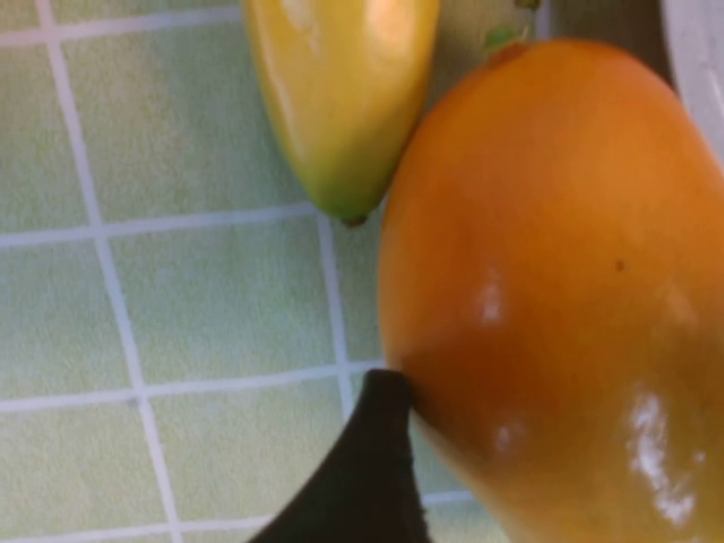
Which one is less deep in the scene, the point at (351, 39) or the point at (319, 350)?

the point at (351, 39)

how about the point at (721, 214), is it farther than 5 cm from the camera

yes

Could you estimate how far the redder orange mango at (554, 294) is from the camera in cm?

9.5 cm

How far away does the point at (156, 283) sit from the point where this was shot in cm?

15.0 cm

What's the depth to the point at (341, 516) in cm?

6.9 cm

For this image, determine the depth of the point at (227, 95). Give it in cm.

13.7 cm

